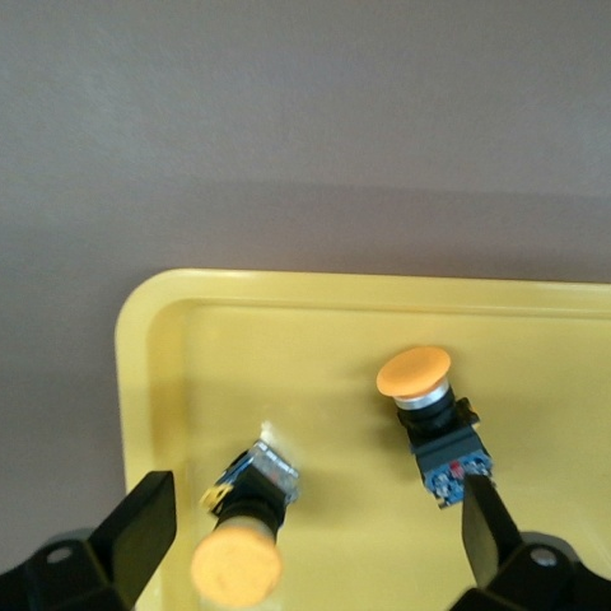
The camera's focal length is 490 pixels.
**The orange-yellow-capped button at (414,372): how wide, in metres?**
Around 0.040 metres

